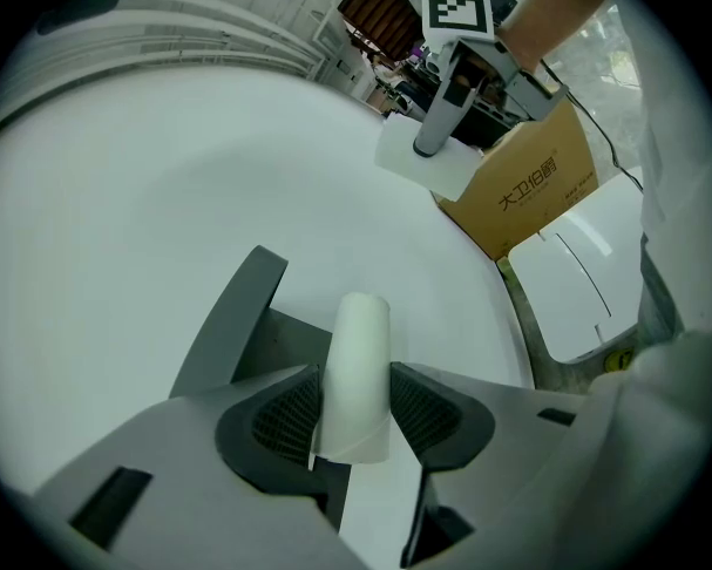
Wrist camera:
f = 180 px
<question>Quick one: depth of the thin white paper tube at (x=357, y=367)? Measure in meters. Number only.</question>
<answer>0.097</answer>
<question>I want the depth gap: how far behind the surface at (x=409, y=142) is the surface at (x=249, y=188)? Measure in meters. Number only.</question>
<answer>0.067</answer>
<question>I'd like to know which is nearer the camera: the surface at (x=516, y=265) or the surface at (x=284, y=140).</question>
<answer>surface at (x=284, y=140)</answer>
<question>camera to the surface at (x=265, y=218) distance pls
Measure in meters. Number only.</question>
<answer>0.212</answer>
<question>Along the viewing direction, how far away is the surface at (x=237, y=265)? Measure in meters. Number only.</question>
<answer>0.166</answer>
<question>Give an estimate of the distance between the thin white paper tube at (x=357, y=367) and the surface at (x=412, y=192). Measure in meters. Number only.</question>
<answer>0.749</answer>
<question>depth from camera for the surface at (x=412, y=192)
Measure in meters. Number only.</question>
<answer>0.664</answer>
